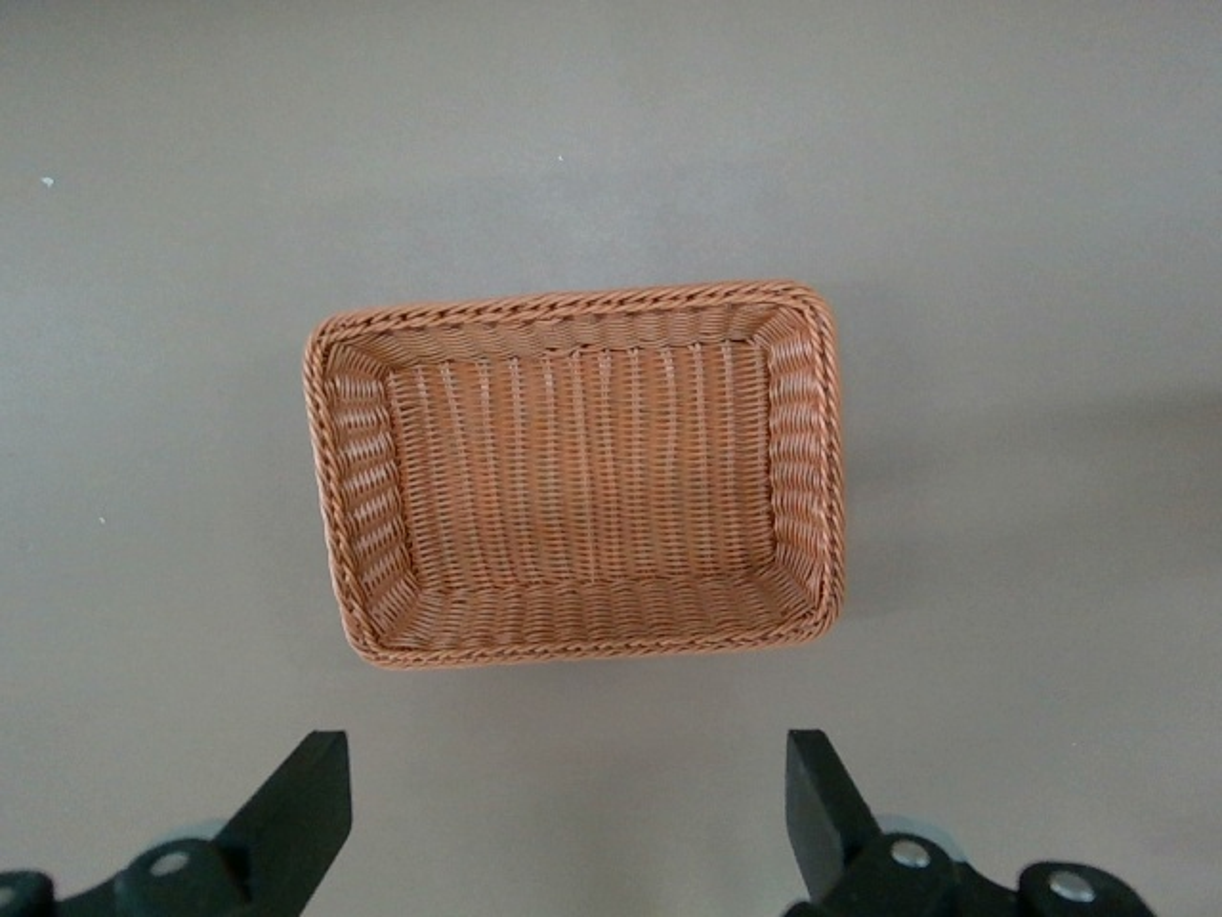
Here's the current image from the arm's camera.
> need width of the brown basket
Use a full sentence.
Edge to edge, the brown basket spans 24.1 cm.
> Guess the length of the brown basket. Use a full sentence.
The span of the brown basket along its longest direction is 33.9 cm.
